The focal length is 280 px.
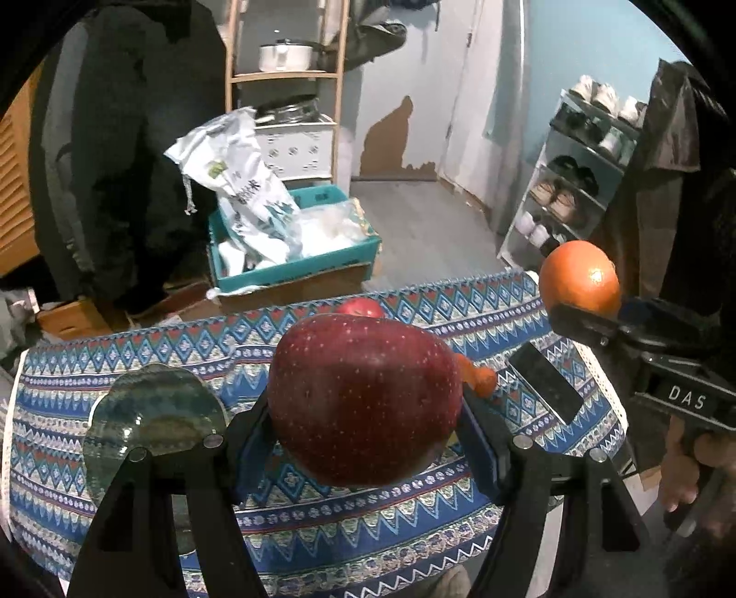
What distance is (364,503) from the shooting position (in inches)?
10.22

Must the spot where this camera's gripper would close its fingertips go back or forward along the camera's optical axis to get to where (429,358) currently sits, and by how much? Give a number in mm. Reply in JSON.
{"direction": "back", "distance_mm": 49}

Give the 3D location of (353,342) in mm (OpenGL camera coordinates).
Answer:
(-3, -9, -77)

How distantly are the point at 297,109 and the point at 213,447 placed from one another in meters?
0.872

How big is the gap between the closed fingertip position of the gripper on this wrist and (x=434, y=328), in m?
0.332

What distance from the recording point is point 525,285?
514mm

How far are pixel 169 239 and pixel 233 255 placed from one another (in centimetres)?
17.7

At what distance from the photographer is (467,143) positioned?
1495mm

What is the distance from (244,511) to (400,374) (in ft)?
0.892

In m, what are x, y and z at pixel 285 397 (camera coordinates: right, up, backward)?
(-0.023, -0.025, -0.077)

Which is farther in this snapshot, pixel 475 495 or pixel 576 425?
pixel 576 425

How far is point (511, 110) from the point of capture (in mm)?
1043

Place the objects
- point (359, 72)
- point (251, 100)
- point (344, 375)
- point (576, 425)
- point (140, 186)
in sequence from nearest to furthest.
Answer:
point (344, 375) < point (576, 425) < point (140, 186) < point (251, 100) < point (359, 72)

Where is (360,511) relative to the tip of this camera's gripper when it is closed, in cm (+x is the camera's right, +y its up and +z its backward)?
(-0.5, -18.4, -12.1)

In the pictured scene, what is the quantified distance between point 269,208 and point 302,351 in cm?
55.1

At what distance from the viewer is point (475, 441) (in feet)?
0.258

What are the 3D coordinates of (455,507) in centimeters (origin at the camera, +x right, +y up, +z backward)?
(10.4, -22.9, -25.7)

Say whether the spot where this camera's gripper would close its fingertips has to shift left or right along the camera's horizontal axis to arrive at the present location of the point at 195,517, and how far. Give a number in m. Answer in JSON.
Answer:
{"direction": "left", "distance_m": 0.038}

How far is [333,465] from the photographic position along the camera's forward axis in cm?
7.5

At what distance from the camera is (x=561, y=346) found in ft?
1.413

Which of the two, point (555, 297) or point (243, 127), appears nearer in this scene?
point (555, 297)

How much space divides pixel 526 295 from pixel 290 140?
0.666 meters

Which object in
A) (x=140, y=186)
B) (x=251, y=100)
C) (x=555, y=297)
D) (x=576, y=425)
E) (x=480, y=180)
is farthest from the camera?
(x=480, y=180)

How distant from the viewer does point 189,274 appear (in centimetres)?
73.8

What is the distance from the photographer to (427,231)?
1336 mm

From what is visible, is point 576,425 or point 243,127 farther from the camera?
point 243,127

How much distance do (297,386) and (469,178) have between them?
190.4cm
